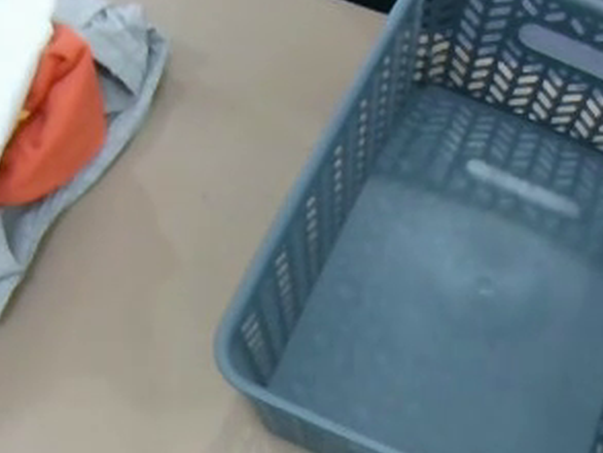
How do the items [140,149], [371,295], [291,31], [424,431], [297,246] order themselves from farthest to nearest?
[291,31], [140,149], [371,295], [424,431], [297,246]

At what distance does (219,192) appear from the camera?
0.50 metres

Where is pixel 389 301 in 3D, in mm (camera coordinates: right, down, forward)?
(55, 46, 462)

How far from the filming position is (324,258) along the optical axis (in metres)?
0.47

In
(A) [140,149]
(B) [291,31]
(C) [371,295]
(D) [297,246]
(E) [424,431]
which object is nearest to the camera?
(D) [297,246]

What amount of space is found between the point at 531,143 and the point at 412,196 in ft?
0.33

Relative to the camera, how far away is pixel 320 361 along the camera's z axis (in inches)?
17.46

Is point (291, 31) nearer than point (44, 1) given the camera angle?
No

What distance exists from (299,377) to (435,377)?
82 mm

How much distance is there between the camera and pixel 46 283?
0.47 meters

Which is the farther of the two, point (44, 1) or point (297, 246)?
point (44, 1)

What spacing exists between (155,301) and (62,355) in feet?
0.22

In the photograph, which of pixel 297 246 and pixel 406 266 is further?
pixel 406 266

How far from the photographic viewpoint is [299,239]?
0.39 metres

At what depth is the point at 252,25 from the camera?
22.44 inches

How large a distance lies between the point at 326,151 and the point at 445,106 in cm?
18.6

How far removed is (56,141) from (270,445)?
227 mm

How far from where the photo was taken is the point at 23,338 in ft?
1.49

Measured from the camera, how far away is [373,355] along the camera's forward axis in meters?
0.45

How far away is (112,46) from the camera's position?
20.30 inches

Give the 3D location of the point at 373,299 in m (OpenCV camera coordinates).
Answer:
(0.045, 0.045, 0.462)

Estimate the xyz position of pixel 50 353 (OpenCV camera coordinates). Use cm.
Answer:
(-16.0, 7.6, 45.0)

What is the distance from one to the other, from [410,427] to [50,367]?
0.741 ft
